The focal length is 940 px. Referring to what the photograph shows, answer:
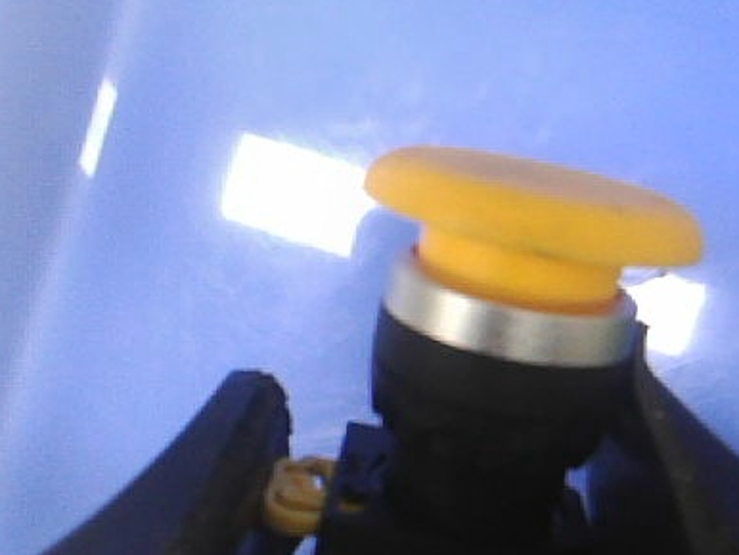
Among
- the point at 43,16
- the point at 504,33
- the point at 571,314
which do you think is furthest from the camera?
the point at 504,33

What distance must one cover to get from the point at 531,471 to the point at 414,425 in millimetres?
17

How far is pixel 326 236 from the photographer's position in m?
0.18

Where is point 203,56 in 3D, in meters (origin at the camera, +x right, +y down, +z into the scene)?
(-0.031, -0.042, 0.179)

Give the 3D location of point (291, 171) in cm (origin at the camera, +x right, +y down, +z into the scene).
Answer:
(-1.5, -2.0, 17.9)

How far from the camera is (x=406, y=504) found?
8.3 centimetres

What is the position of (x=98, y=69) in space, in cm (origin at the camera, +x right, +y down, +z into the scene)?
(-4.7, -3.6, 16.7)

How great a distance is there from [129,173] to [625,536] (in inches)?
4.52

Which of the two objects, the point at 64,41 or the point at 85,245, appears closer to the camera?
the point at 64,41

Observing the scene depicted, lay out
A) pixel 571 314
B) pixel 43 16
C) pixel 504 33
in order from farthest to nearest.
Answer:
1. pixel 504 33
2. pixel 43 16
3. pixel 571 314

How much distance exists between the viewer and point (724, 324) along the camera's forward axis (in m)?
0.17

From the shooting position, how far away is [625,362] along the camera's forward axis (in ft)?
0.37

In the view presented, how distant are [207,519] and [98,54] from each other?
4.01 inches

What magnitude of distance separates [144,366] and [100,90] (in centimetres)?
5.2

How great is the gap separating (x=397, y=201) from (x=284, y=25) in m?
0.08

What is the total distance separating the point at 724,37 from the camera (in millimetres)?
169

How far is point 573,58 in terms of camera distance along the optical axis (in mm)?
173

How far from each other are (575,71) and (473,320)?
87mm

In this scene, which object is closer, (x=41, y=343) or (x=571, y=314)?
(x=571, y=314)

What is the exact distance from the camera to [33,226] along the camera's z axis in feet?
0.54

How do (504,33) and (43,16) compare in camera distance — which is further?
(504,33)

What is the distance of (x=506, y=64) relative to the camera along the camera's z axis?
174mm

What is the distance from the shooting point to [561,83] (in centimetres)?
17.3
